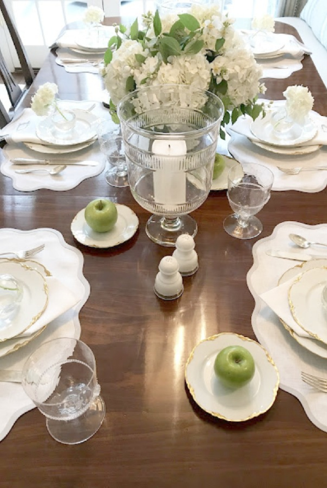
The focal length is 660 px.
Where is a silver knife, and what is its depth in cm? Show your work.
Pixel: (52, 161)
Endpoints: (10, 159), (97, 163)
Apparent size = sqrt((97 - 10)^2 + (163 - 159)^2) = 87 px
True size: about 19.5 cm
Depth = focal length * true size / apparent size = 660 * 19.5 / 87 = 147.9 cm
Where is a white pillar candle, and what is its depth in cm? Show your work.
Pixel: (167, 175)
Endpoints: (169, 140), (172, 209)
Apparent size = sqrt((172 - 169)^2 + (209 - 140)^2) = 69 px
True size: about 12.6 cm
Depth = focal length * true size / apparent size = 660 * 12.6 / 69 = 120.5 cm
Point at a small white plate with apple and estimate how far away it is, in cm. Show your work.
Pixel: (232, 377)
Endpoints: (191, 354), (274, 400)
Apparent size = sqrt((274 - 191)^2 + (400 - 354)^2) = 95 px
True size: about 14.9 cm
Depth = focal length * true size / apparent size = 660 * 14.9 / 95 = 103.5 cm
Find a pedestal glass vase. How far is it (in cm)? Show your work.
Pixel: (170, 153)
Endpoints: (170, 245), (171, 86)
Apparent size = sqrt((171 - 170)^2 + (245 - 86)^2) = 159 px
True size: about 30.0 cm
Depth = focal length * true size / apparent size = 660 * 30.0 / 159 = 124.5 cm
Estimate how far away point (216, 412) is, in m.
1.005
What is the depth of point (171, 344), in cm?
109.9
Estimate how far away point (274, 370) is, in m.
1.044
